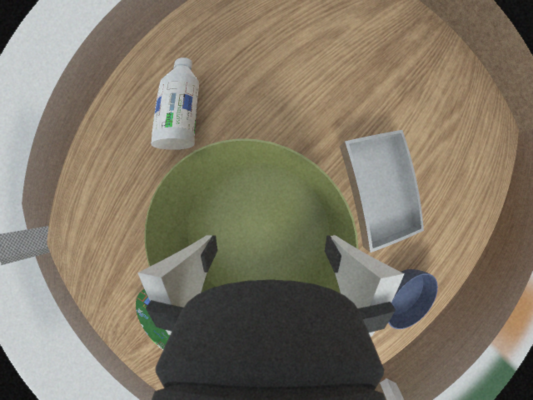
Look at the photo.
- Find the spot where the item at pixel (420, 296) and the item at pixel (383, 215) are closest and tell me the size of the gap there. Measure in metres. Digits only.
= 0.060
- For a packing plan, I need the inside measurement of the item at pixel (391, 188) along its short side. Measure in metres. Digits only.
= 0.088
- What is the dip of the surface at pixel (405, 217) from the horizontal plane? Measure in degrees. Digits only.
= 0
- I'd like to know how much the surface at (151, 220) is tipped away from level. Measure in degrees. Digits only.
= 89
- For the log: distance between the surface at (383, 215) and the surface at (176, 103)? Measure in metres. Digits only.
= 0.323
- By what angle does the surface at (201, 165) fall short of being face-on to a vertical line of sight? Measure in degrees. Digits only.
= 87
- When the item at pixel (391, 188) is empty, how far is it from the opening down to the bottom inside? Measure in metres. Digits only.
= 0.023
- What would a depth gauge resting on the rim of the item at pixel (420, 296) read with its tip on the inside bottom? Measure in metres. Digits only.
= 0.034
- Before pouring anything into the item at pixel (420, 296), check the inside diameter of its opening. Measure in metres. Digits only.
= 0.099
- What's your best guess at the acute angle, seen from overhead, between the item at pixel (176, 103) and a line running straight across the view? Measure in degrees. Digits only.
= 89
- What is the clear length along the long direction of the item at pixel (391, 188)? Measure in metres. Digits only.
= 0.139
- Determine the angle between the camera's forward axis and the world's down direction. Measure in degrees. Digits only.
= 7
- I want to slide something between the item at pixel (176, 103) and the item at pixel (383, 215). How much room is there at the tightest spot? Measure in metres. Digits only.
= 0.199
